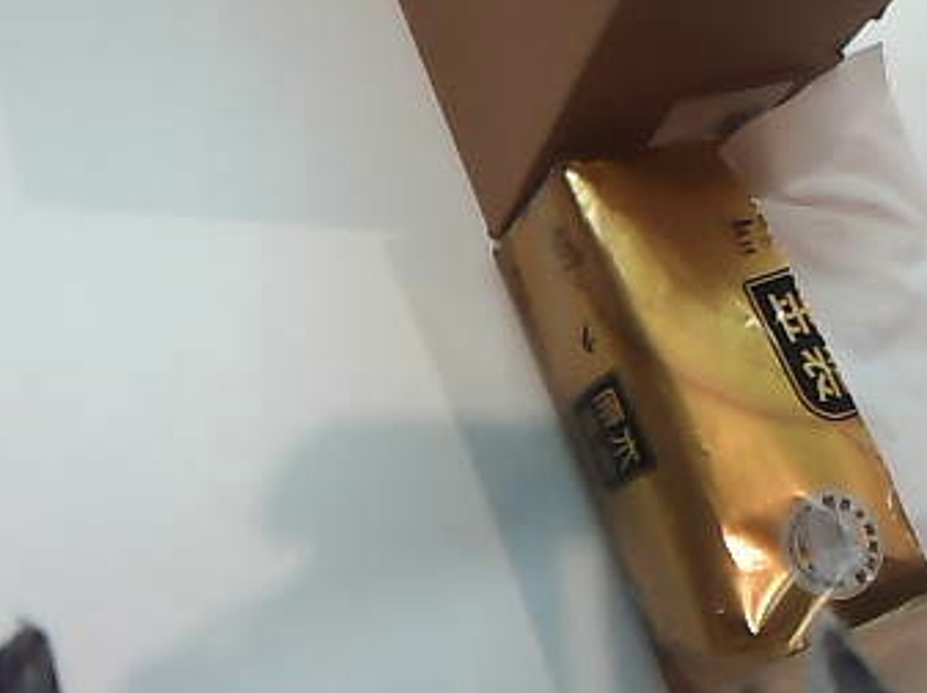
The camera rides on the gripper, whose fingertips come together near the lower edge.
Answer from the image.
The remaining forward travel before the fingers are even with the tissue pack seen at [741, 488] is 15.9 centimetres.
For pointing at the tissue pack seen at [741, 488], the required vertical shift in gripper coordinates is down.
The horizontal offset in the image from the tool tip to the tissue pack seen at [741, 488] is 5.3 centimetres to the right.
